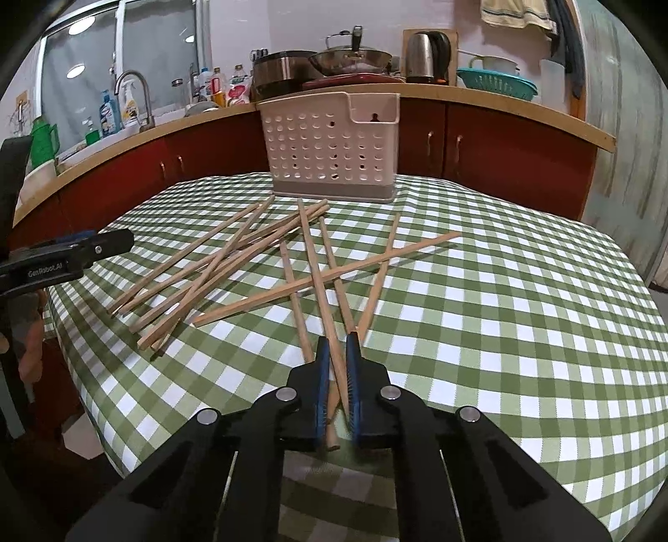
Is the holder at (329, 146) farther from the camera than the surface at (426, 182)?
No

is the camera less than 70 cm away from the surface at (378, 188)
Yes

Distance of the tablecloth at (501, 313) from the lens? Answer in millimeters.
159 mm.

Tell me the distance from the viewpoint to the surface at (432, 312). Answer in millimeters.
The surface at (432, 312) sits about 167 mm away.

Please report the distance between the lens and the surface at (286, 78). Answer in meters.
It's about 0.797 m away.

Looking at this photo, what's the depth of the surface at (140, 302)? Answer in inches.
Maybe 7.4 in.

